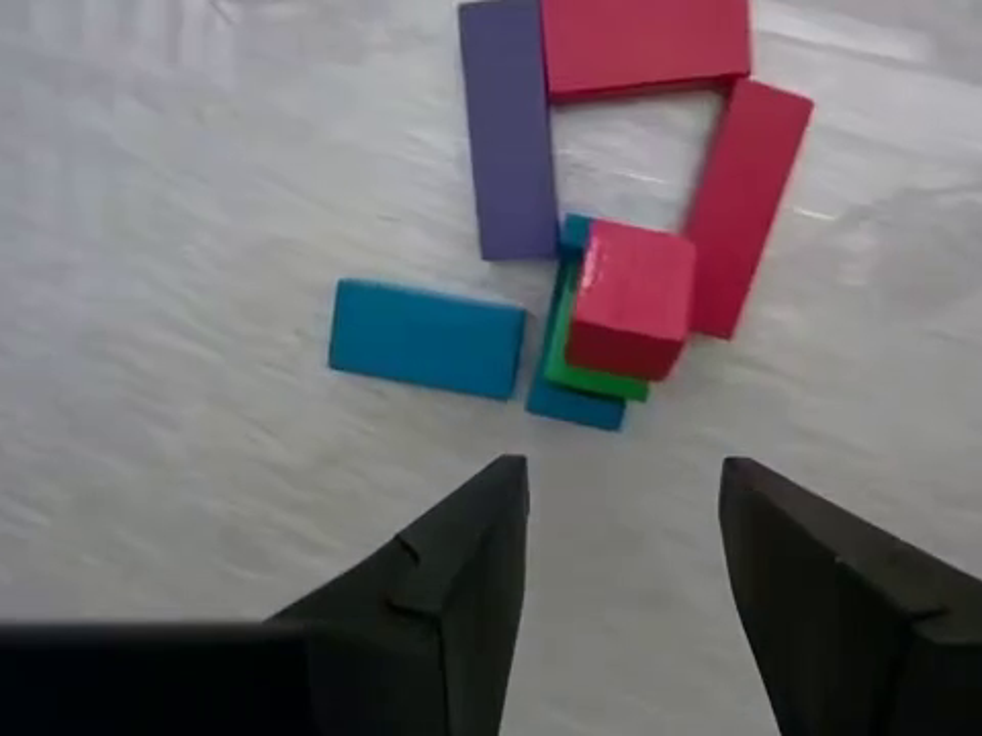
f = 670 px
Q: Relative to the gripper, how far over to the left or right is the purple bar at x=508, y=127?
A: 3.1 centimeters left
Q: How far are you from the red cube at x=633, y=299? Measure from the fingertips.
A: Around 6.8 centimeters
Q: Estimate the vertical offset, in the tool frame, from the end-effector axis to the purple bar at x=508, y=127.
A: 5.3 centimeters up
